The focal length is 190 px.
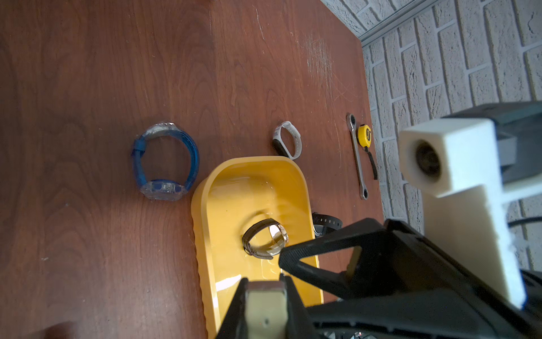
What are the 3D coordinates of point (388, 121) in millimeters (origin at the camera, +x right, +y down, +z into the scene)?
(420, -168, 655)

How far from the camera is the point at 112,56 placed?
0.200m

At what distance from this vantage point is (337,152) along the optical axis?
1.572ft

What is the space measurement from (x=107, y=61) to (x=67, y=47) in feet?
0.096

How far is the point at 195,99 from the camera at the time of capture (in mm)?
253

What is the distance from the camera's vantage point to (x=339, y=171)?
476 millimetres

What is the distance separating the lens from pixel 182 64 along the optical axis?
247 millimetres

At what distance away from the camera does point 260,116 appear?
0.324m

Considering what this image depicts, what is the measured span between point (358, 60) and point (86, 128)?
76.4 centimetres

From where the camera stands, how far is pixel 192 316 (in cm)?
22.0

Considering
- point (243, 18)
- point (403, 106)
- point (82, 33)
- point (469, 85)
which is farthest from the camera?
point (403, 106)

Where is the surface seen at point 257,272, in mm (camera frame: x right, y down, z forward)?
(-15, 136, 278)

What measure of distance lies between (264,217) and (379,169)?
56.4 cm

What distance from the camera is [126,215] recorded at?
192mm

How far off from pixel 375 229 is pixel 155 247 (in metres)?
0.212

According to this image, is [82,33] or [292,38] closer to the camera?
[82,33]
